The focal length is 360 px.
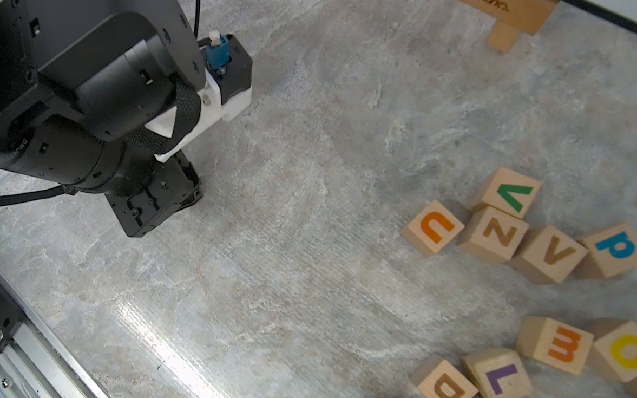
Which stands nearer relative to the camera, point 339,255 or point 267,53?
point 339,255

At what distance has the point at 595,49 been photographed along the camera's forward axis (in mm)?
383

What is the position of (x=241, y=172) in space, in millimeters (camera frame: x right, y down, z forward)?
(-79, -25, 364)

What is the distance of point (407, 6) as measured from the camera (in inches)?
15.69

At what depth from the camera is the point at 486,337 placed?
0.33m

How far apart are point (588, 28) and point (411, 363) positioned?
296mm

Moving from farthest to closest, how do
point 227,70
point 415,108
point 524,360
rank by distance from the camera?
point 415,108 > point 524,360 > point 227,70

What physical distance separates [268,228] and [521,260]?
0.20 m

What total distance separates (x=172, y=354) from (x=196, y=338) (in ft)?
0.10

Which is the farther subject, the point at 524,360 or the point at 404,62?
the point at 404,62

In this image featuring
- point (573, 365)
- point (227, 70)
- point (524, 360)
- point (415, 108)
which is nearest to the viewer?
point (227, 70)

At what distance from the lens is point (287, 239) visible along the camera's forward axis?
0.35 meters

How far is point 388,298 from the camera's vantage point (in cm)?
33.7

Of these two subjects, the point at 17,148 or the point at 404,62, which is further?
the point at 404,62

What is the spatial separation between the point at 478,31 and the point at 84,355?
18.77 inches

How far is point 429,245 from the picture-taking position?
0.32 m

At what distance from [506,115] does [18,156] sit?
37.2cm

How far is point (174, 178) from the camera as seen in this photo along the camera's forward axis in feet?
0.85

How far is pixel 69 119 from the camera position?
0.566ft

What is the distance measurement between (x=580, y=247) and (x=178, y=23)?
1.010 feet

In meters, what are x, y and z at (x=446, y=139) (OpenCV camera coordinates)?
(0.105, -0.045, 0.368)

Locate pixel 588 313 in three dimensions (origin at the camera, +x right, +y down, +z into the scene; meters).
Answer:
(0.199, 0.086, 0.335)

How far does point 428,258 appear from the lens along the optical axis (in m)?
0.34
